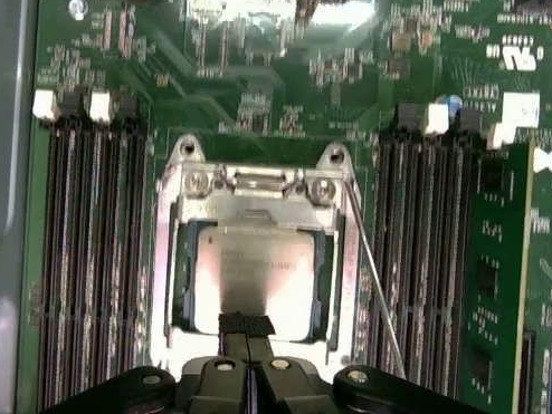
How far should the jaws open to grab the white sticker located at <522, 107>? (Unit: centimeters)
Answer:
1.3 cm.
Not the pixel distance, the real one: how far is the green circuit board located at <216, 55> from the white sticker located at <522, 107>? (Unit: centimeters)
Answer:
11.5 cm.
